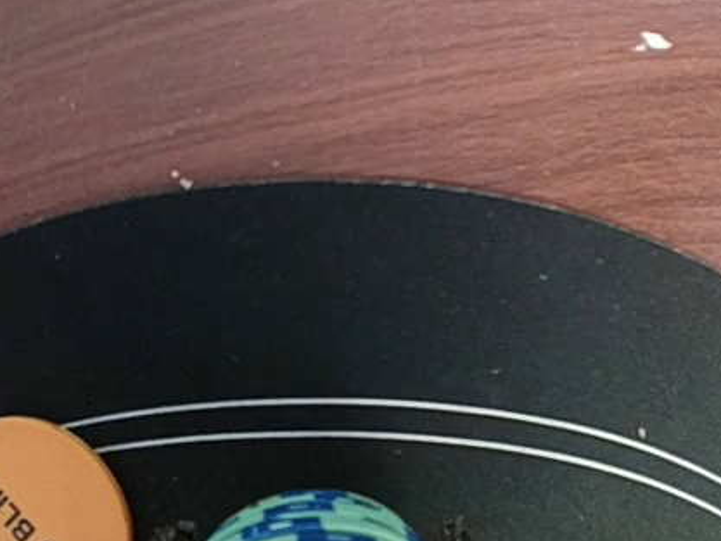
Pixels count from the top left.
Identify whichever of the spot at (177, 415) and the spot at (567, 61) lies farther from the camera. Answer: spot at (567, 61)
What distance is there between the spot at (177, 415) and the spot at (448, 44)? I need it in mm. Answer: 104
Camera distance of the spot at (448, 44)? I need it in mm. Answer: 131
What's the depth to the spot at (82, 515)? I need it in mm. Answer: 105
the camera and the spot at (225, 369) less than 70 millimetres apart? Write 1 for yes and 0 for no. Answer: 0
